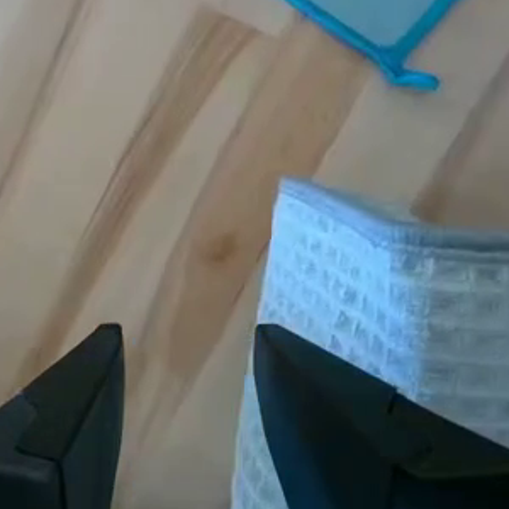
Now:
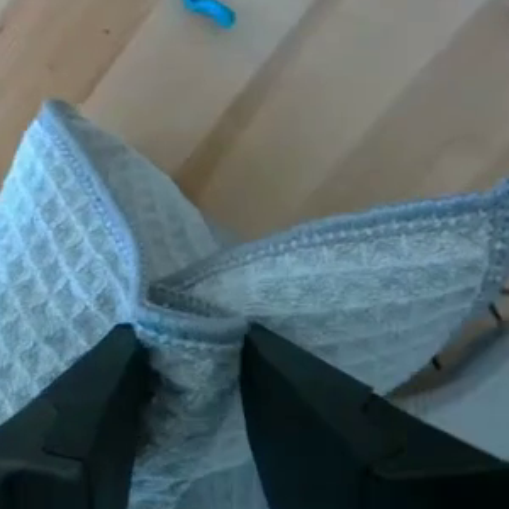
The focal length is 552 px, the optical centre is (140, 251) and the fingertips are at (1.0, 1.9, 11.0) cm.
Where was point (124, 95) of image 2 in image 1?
[347, 162]
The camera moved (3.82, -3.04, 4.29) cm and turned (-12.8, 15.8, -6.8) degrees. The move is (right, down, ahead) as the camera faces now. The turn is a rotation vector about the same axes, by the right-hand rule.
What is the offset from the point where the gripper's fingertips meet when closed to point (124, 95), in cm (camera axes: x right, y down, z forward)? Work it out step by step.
Same point in image 1: (347, 162)
Lens distortion: small
With the camera's turn undone = (347, 162) rotated by (12.8, -15.8, 6.8) degrees = (209, 55)
Shift in x = 209 - 124 = 85 px
Pixels from centre = 209 - 140 = 69 px
Depth = (focal length · move right - pixels from centre · move ahead) / shift = (552 · 3.82 - 69 · 4.29) / 85 = (2108.64 - 296.01) / 85 = 1812.63 / 85 = 21.3 cm
Right of the camera = (x - centre x) · depth / focal length = (124 - 140) · 21.3 / 552 = -0.6 cm
Down from the camera = (y - centre y) · depth / focal length = (95 - 251) · 21.3 / 552 = -6.0 cm
From the fingertips = (right, down, depth) - fingertips = (-0.6, -6.0, 21.3) - (1.0, 1.9, 11.0) = (-1.6, -7.9, 10.3) cm
Between the fingers? no
